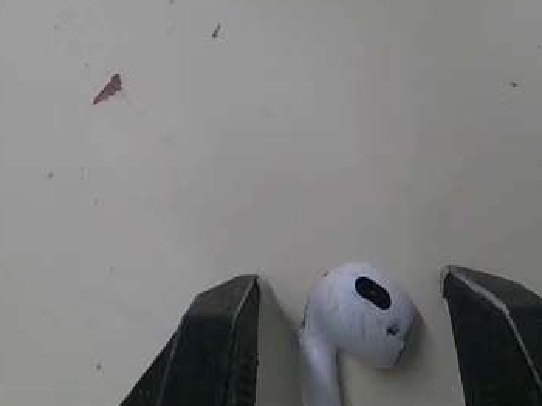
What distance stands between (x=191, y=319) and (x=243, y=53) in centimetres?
5.4

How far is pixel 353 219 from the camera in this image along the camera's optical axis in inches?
4.03

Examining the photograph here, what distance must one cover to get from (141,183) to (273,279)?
0.096ft

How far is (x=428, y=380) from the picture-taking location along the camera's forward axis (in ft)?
0.314

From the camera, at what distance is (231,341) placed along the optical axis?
0.074 meters

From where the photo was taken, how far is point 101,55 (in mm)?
115

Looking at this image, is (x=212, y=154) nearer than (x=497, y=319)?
No

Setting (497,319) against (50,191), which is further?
(50,191)

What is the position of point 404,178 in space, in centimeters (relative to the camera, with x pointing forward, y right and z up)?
(10.3, 2.3, 0.4)

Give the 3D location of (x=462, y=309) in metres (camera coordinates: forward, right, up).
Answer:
(0.087, 0.028, -0.016)

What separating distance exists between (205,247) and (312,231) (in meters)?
0.019

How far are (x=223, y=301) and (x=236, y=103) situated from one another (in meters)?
0.042

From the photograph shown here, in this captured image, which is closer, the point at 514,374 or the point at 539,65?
the point at 514,374

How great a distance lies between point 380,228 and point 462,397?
3.0cm

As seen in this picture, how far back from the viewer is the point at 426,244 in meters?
0.100

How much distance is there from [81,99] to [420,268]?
6.8 centimetres

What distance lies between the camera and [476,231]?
0.100 metres

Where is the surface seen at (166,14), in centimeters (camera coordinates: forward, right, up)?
(11.5, -1.9, 3.5)

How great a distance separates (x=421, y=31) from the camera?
109mm

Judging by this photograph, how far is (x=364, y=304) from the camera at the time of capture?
0.096m

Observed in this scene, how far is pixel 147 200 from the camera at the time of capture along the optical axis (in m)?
0.108
